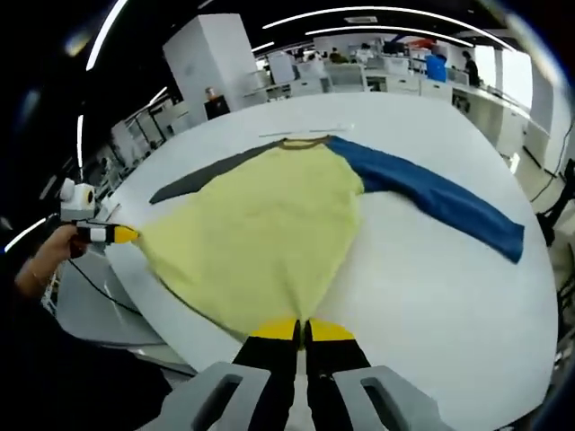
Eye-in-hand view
What distance is the surface at (387, 138) from the camera at (centimeters)? A rough figure will do.
Answer:
36
Could you work out the distance between the surface at (387, 138) and the surface at (366, 261) (centimeters)? A rough figure will do.
Answer:
32
Now determine: the surface at (336, 254) or the surface at (396, 183), which is farther from the camera?
Answer:
surface at (396, 183)
I need the actual distance from the surface at (336, 254) to the surface at (417, 272), not the on-screen one. (Unit: centimeters) A rough figure will do.
Answer:
9
Along the viewing direction, how far away is the surface at (417, 272) (centimeters)? A rough figure will do.
Answer:
17
I'd like the distance from the camera to the surface at (366, 261). (Unit: centimeters) A rough figure will do.
Answer:
19
